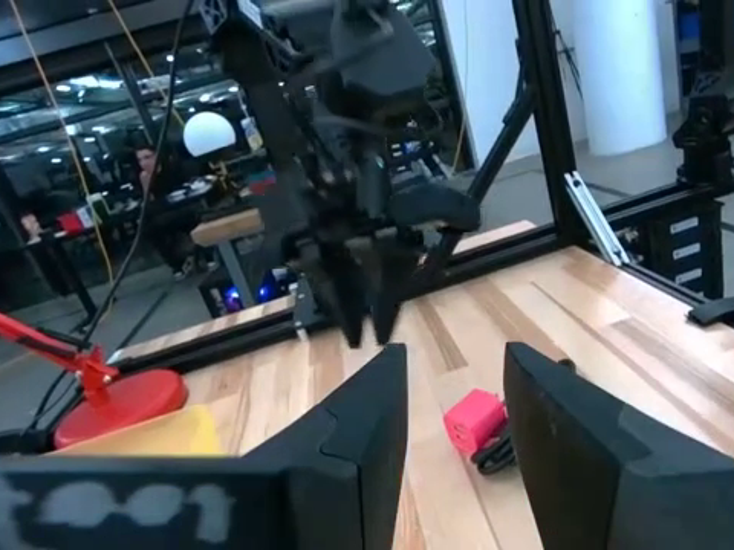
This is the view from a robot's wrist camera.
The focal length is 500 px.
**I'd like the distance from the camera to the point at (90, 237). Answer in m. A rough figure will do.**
The point at (90, 237) sits about 3.9 m away.

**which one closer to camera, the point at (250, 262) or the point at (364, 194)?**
The point at (364, 194), I think.

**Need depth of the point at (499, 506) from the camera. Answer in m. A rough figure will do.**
Depth: 0.3 m.

